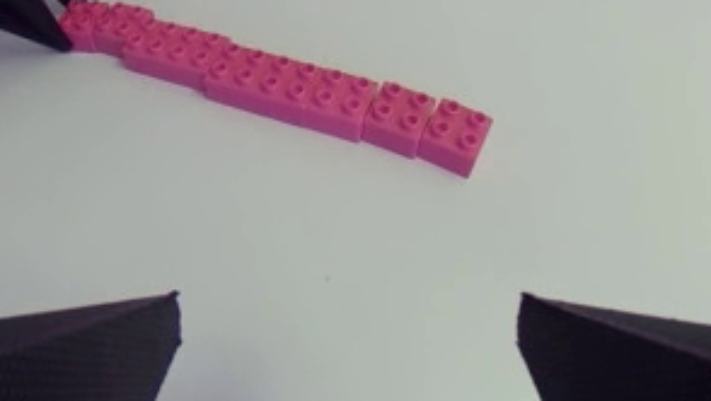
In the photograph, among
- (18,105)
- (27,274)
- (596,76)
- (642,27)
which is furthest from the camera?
(642,27)

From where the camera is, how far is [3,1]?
0.27 metres

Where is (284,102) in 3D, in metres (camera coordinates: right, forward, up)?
(-0.039, 0.293, 0.053)

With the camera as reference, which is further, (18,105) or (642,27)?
(642,27)

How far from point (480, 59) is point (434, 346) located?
189 mm

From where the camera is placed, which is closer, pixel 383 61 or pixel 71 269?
pixel 71 269

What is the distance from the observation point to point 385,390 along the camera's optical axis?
24.0 cm

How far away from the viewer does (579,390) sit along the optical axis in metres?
0.09

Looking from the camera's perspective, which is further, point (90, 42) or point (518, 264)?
point (90, 42)

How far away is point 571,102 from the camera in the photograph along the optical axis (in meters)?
0.33

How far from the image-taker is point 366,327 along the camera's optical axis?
0.25m

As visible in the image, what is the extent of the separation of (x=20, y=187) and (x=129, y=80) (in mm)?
96

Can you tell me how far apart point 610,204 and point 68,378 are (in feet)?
0.96

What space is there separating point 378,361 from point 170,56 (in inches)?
8.17

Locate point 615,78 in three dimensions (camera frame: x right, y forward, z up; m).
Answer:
(0.179, 0.342, 0.082)

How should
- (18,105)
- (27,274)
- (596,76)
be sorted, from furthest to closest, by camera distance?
(596,76), (18,105), (27,274)

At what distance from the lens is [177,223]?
0.905 ft

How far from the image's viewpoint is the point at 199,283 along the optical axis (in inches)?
10.26

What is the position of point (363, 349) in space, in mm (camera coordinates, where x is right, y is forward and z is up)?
(4, 249, -69)

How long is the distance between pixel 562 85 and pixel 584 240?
4.36 inches

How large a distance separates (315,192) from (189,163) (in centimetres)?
7.2

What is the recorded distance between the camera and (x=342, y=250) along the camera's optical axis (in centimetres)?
27.3

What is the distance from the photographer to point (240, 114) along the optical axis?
0.31 metres
